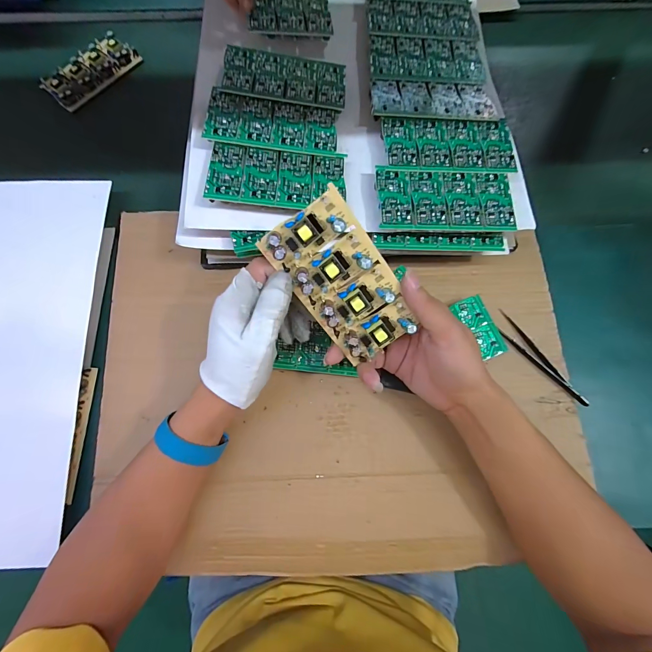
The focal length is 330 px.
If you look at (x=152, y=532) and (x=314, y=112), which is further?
(x=314, y=112)

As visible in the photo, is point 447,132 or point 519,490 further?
point 447,132

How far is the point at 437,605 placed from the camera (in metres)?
0.459

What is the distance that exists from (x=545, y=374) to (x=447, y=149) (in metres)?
0.262

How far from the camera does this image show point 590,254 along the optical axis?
42.0cm

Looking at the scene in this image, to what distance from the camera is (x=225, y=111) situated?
13.37 inches

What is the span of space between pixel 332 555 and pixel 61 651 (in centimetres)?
21.7

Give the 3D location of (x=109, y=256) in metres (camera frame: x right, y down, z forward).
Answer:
(-0.261, -0.083, 0.384)

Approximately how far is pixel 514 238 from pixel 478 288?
7.5cm

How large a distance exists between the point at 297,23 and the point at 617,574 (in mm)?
639

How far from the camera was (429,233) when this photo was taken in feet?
1.141

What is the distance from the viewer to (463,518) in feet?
1.083

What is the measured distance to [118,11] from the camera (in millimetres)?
544

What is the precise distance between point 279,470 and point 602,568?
0.285m

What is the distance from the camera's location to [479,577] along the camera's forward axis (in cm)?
87.1

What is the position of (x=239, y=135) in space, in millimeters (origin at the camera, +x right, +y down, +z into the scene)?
(-89, -194, 332)

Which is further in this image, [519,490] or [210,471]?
[210,471]

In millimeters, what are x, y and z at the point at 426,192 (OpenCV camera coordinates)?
(100, -134, 337)

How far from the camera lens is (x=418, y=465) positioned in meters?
0.344

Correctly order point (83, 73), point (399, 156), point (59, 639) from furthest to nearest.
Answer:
1. point (83, 73)
2. point (399, 156)
3. point (59, 639)

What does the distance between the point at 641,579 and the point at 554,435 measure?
12.2 centimetres

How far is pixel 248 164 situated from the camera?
0.327 meters

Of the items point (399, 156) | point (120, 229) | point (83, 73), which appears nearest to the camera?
point (399, 156)
